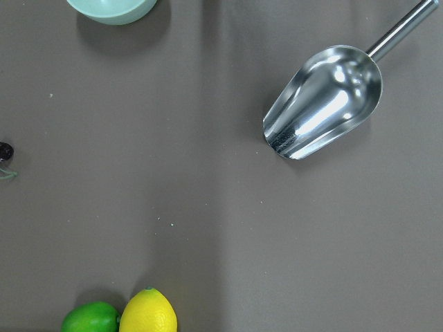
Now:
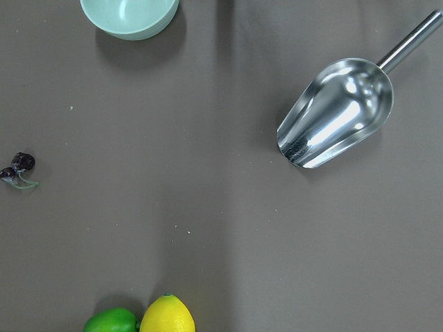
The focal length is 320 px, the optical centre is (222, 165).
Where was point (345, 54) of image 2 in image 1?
[335, 41]
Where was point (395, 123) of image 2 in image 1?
[384, 113]
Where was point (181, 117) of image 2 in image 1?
[164, 106]
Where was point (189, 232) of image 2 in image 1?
[172, 225]
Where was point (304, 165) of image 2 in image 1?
[290, 156]
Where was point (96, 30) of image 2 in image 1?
[77, 14]
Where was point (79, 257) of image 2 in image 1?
[59, 250]
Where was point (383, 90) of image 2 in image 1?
[372, 80]
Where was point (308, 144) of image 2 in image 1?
[295, 134]
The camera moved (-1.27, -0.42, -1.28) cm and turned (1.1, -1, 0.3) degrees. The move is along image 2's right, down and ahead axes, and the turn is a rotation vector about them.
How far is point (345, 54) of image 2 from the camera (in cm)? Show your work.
In image 1: (335, 41)
Lens distortion: small
Corrected for the turn = (335, 41) rotated by (-1.1, 1, -0.3) degrees = (340, 47)
Shift in y = 47 - 54 = -7 px, too small to triangulate
Depth ≈ 43.3 cm
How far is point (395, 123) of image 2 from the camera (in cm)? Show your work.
In image 1: (384, 113)
Lens distortion: small
Corrected for the turn = (384, 113) rotated by (-1.1, 1, -0.3) degrees = (390, 118)
Shift in x = 390 - 395 = -5 px, too small to triangulate
Depth ≈ 41.6 cm
